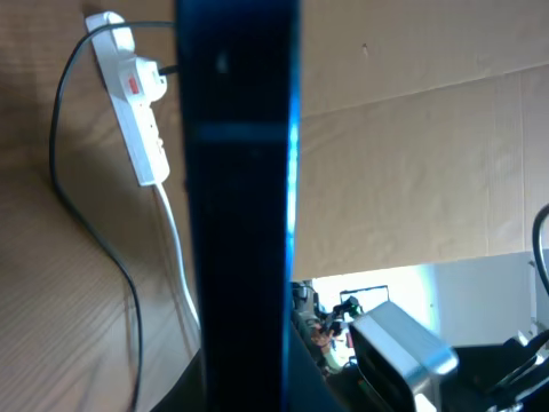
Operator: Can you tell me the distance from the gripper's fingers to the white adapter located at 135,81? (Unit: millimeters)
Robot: 399 mm
